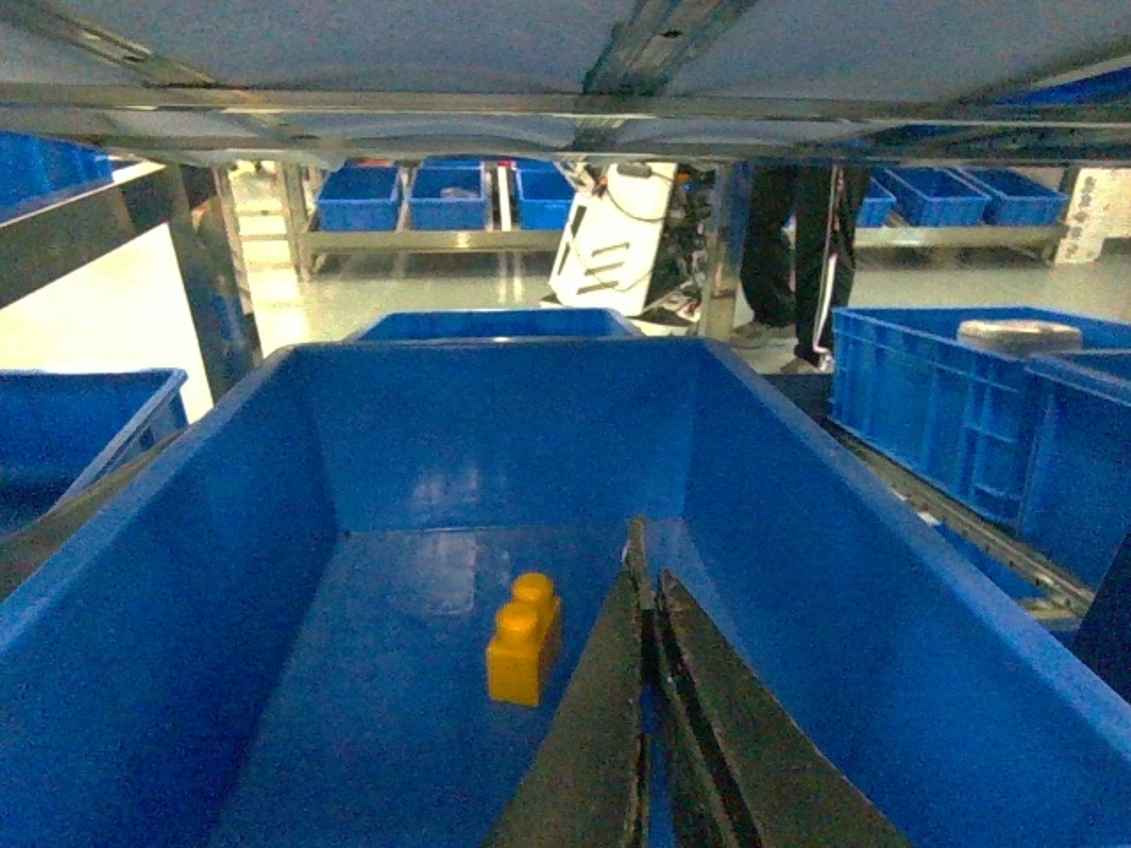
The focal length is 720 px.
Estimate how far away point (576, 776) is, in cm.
6.5
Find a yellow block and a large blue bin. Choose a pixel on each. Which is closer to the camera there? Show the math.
Yellow block: at (523, 649), depth ≈ 42.1 cm
Large blue bin: at (516, 460), depth ≈ 61.9 cm
Compare the depths: 42.1 < 61.9
Answer: yellow block
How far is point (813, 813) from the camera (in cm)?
6.2
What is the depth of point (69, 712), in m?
0.253
